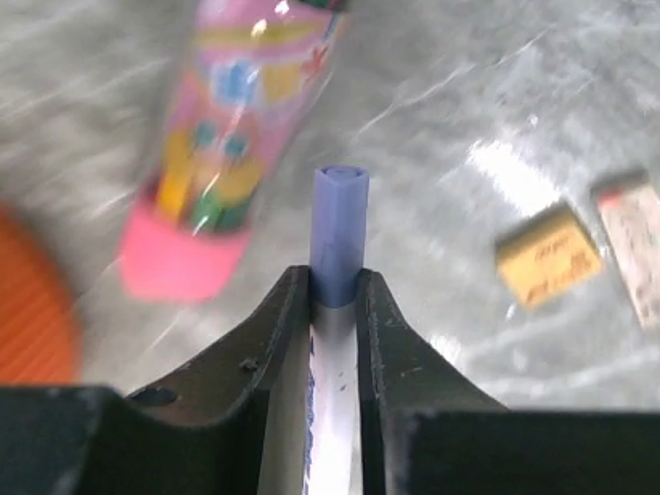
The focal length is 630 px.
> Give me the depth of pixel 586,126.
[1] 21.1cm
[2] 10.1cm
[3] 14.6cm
[1] 21.1cm
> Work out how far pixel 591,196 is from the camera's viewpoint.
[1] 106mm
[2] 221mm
[2] 221mm
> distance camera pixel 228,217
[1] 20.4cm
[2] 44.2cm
[1] 20.4cm
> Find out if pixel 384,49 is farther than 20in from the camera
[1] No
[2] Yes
[1] No
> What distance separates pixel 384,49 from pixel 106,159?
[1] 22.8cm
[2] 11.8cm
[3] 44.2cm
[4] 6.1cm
[2] 11.8cm
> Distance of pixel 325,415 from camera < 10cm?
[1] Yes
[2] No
[2] No
